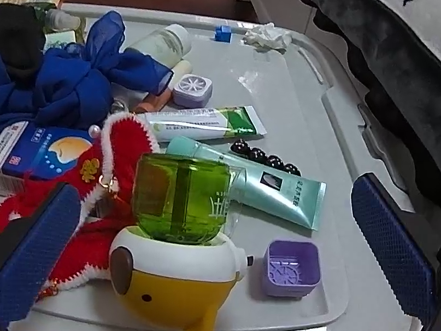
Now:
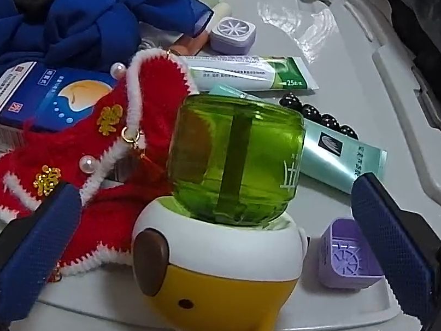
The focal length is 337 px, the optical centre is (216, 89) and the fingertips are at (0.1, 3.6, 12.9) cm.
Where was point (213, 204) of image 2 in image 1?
[166, 229]
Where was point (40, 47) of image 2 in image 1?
[30, 109]
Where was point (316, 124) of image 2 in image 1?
[260, 165]
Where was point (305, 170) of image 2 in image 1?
[250, 203]
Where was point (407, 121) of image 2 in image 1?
[350, 154]
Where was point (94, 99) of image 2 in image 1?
[77, 153]
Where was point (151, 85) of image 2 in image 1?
[120, 143]
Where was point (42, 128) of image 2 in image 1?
[38, 177]
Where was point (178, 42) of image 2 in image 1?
[145, 100]
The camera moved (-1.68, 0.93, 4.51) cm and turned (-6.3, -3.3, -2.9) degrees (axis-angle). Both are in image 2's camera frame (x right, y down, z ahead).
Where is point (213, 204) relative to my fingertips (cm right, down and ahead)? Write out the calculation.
Same point in image 1: (166, 229)
Lens distortion: too large to triangulate
Estimated depth ≈ 9.8 cm
Right of the camera = (x − centre x) × depth ÷ focal length = (213 − 216) × 9.8 ÷ 337 = -0.1 cm
Down from the camera = (y − centre y) × depth ÷ focal length = (204 − 89) × 9.8 ÷ 337 = 3.3 cm
From the fingertips = (right, down, depth) − fingertips = (-0.1, 3.3, 9.8) − (0.1, 3.6, 12.9) = (-0.2, -0.3, -3.1) cm
Between the fingers? maybe
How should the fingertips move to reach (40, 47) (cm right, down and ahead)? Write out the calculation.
Same point in image 1: (30, 109)
Lens distortion: too large to triangulate
Estimated depth ≈ 18.7 cm
Right of the camera ≈ -10.9 cm
Down from the camera ≈ -2.5 cm
From the fingertips = (right, down, depth) − fingertips = (-10.9, -2.5, 18.7) − (0.1, 3.6, 12.9) = (-11.0, -6.1, 5.8) cm
Between the fingers? no
